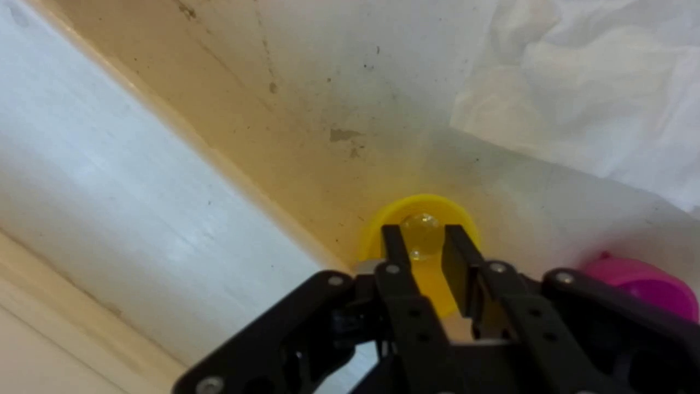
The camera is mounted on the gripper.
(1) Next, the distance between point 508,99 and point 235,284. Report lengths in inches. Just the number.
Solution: 5.6
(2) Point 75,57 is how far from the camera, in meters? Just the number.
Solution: 0.125
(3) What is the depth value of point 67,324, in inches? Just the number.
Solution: 6.1
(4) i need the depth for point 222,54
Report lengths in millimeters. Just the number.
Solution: 192
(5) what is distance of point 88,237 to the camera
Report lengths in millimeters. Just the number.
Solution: 151
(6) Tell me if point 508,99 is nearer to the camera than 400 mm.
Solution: Yes.
